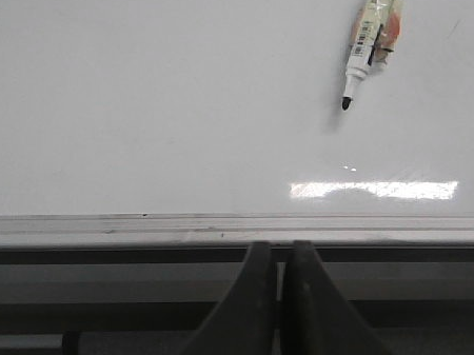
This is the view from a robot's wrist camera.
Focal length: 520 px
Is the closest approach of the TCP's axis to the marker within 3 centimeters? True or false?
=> False.
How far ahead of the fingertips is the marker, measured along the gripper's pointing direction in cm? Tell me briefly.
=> 22.8 centimeters in the pointing direction.
